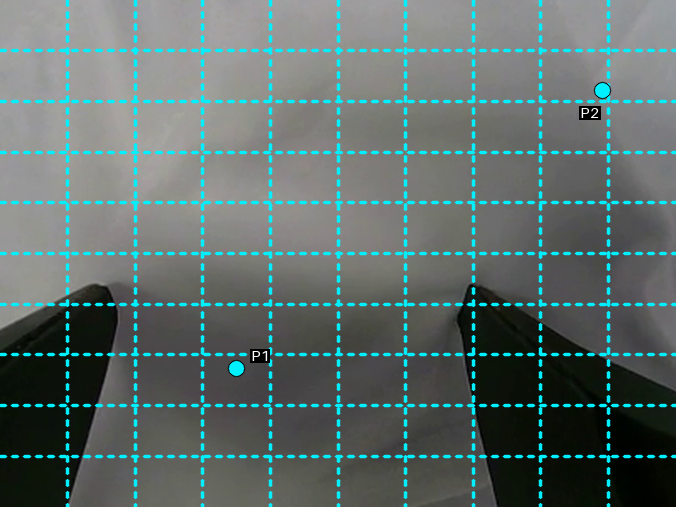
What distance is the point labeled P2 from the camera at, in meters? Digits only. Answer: 0.138
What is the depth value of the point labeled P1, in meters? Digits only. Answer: 0.167
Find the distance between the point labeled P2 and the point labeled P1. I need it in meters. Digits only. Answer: 0.108
